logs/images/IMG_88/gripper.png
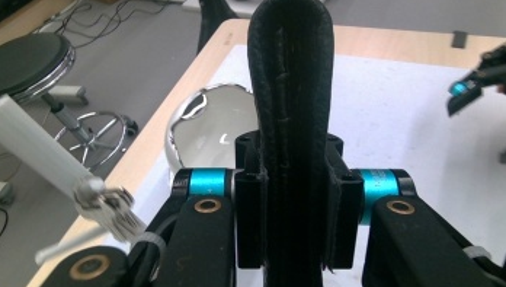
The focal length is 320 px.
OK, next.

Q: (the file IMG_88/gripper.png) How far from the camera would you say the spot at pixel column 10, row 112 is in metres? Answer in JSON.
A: {"value_m": 0.165}
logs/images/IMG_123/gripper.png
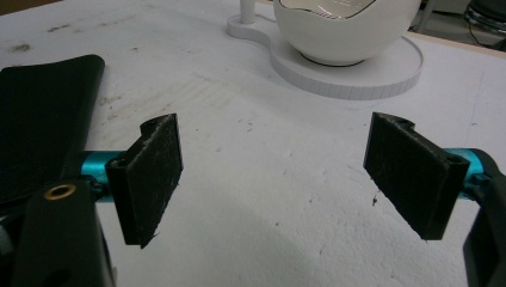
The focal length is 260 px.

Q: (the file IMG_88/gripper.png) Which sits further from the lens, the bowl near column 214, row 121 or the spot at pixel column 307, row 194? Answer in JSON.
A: {"value": "bowl near column 214, row 121"}
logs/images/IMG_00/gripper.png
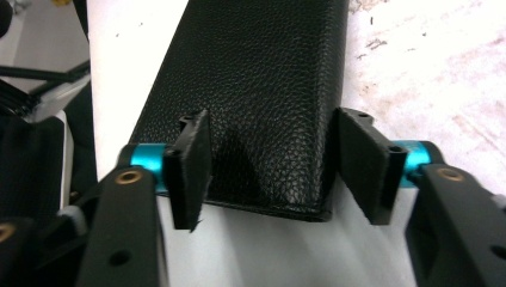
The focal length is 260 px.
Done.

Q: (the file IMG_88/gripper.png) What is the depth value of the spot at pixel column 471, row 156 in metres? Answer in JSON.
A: {"value_m": 0.378}
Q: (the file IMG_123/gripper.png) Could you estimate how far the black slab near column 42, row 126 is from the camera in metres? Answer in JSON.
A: {"value_m": 0.206}
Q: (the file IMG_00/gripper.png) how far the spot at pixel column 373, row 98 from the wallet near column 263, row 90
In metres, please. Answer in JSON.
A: {"value_m": 0.050}
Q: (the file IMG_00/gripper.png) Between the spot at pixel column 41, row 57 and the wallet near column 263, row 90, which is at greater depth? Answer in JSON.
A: {"value": "spot at pixel column 41, row 57"}
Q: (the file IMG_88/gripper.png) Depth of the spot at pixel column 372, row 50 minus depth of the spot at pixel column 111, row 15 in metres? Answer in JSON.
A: {"value_m": -1.611}
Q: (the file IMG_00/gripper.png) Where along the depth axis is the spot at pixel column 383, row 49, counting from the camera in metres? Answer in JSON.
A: {"value_m": 0.123}
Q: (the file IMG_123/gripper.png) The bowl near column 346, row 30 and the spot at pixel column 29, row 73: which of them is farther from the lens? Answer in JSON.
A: {"value": "spot at pixel column 29, row 73"}
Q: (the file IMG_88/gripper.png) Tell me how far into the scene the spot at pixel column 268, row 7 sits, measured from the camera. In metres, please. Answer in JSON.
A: {"value_m": 0.080}
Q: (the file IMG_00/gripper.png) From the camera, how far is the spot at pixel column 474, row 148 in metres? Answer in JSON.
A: {"value_m": 0.093}
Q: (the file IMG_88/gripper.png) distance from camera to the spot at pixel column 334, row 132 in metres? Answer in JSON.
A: {"value_m": 0.437}
